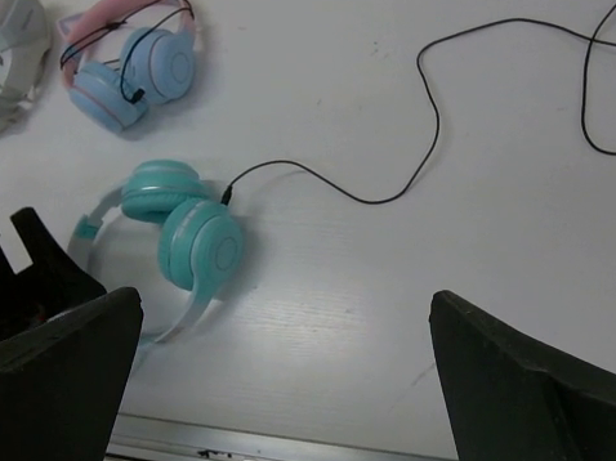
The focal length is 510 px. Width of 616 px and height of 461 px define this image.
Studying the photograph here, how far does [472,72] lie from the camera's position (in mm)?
510

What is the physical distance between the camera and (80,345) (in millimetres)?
109

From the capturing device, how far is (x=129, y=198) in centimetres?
50.2

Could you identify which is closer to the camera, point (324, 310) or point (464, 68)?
point (324, 310)

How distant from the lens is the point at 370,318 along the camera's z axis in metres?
0.468

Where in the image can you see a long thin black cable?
[437,125]

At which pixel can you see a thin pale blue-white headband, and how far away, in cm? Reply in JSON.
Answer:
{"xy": [193, 309], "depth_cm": 48.9}

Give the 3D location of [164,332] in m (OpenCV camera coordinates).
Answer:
(-0.145, 0.104, 0.508)

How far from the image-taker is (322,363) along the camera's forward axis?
468 mm

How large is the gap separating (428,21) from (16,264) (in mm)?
550

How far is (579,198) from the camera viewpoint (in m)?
0.449

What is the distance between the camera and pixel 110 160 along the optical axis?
604 millimetres

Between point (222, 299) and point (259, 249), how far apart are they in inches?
2.50

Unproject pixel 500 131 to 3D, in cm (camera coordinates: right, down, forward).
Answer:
(18.4, -9.4, 48.5)

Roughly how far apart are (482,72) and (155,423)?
1.569 ft

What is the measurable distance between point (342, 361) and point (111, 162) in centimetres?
36.1

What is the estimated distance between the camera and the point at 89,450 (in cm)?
11.3

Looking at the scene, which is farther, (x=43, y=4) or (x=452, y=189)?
(x=43, y=4)
